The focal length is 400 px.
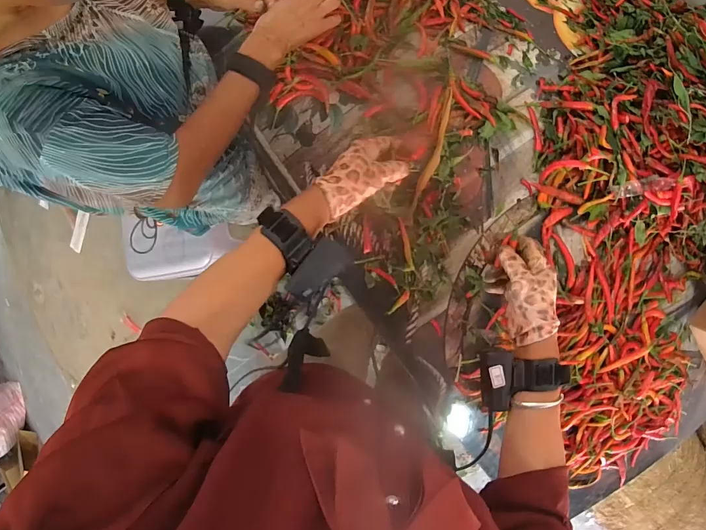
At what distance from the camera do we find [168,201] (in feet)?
1.412

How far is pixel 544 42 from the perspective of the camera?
19.31 inches

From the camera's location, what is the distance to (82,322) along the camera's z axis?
147.3 cm

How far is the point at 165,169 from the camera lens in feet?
1.344

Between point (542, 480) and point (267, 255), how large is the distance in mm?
368

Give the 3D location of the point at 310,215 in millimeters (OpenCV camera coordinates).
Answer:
(-45, -51, 421)

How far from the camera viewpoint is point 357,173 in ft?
1.424

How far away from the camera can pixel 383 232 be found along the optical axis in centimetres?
55.2

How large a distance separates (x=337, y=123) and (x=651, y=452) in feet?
2.502

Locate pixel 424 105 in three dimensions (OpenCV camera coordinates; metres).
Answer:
(0.096, -0.224, 0.529)

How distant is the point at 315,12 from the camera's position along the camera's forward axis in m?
0.452

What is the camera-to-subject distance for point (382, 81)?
1.776ft

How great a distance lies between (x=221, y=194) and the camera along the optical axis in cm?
63.6

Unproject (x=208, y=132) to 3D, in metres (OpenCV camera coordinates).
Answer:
(-0.165, -0.147, 0.418)

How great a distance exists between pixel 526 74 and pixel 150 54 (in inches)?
20.32

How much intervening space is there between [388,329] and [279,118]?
0.355 meters

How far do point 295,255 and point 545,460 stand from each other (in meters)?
0.342

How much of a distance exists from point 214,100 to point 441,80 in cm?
31.4
